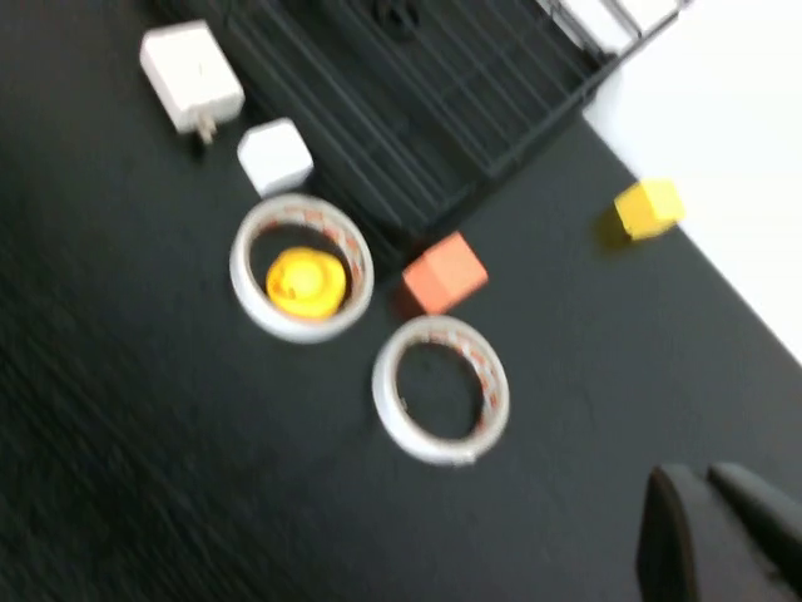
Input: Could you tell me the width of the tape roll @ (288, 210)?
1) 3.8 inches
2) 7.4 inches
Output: 1) 3.8 inches
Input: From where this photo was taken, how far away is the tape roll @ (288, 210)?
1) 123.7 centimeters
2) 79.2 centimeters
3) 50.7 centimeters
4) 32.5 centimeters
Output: 3) 50.7 centimeters
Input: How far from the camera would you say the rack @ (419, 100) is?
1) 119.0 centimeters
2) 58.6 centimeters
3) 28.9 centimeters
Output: 2) 58.6 centimeters
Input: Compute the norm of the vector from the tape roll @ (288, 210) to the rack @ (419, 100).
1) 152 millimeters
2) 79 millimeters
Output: 1) 152 millimeters
